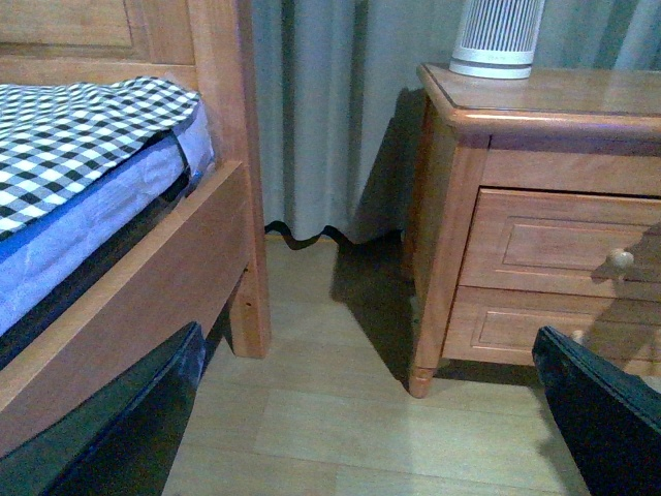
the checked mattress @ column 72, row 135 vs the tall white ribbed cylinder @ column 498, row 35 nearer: The checked mattress
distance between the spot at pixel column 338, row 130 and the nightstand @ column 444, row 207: 21.1 inches
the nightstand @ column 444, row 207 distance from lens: 19.4 inches
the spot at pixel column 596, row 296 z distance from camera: 21.4 inches
